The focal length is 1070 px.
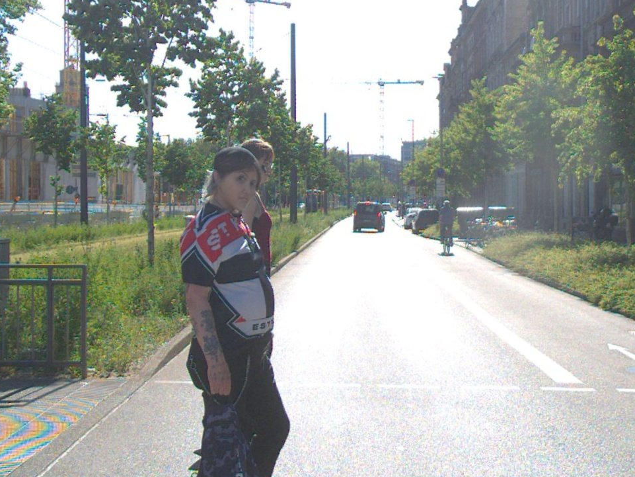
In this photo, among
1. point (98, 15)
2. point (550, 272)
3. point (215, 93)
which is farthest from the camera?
point (215, 93)

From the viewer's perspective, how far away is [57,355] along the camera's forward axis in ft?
32.2

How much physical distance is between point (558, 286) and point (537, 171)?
42973 mm

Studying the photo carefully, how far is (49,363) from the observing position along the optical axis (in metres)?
9.58

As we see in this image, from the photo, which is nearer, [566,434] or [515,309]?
[566,434]

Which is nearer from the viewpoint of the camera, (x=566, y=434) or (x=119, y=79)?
(x=566, y=434)

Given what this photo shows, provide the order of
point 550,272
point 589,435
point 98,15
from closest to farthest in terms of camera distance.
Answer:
1. point 589,435
2. point 98,15
3. point 550,272

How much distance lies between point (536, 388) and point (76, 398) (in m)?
3.89

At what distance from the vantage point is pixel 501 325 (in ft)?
47.8

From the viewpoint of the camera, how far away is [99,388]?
29.6ft

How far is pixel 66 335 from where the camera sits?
1073 centimetres

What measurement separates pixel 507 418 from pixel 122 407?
2943mm

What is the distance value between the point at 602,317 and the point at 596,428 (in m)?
8.90

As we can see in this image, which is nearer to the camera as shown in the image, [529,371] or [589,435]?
[589,435]

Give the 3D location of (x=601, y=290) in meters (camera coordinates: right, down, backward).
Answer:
(5.03, 0.87, -18.67)

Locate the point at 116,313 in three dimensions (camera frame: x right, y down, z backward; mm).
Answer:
(-2292, 822, -12420)

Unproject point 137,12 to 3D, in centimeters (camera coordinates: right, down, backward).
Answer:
(-270, -324, -1613)

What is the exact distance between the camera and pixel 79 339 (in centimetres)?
1013

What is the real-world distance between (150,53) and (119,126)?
41.6 meters

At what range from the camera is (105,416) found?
789 centimetres

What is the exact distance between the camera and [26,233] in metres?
38.1

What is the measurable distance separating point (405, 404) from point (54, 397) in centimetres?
278

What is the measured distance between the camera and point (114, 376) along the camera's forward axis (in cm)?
978
